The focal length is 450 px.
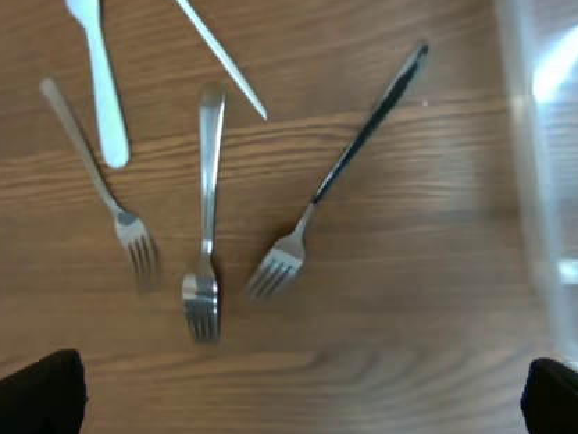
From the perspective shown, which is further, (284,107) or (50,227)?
(50,227)

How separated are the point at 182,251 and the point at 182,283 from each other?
24mm

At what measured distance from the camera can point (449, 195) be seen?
280mm

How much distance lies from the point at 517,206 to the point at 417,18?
0.427 ft

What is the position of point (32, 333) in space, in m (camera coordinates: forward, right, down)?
(0.381, -0.212, 0.096)

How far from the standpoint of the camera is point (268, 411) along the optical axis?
332mm

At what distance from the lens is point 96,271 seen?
35.7cm

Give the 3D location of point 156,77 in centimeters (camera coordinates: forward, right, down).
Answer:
(32.2, -9.4, -9.9)

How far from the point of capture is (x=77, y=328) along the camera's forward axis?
368 millimetres

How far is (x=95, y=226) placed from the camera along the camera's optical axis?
0.352 meters

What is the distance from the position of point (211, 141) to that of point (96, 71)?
4.02 inches

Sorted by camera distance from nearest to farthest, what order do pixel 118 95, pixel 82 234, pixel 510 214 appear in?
pixel 510 214 → pixel 118 95 → pixel 82 234

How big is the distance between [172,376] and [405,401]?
17.4 cm

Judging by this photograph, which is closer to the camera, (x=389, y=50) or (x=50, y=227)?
(x=389, y=50)

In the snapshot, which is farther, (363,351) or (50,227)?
(50,227)

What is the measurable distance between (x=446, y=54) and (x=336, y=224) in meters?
0.126

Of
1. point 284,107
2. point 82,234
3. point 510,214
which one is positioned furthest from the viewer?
point 82,234

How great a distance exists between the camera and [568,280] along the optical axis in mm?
267

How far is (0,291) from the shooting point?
1.263 ft

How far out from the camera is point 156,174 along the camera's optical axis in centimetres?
33.2

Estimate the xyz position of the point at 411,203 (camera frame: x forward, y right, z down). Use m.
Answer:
(0.286, 0.079, -0.008)

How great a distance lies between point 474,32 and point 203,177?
19.8 centimetres

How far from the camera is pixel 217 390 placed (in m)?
0.342
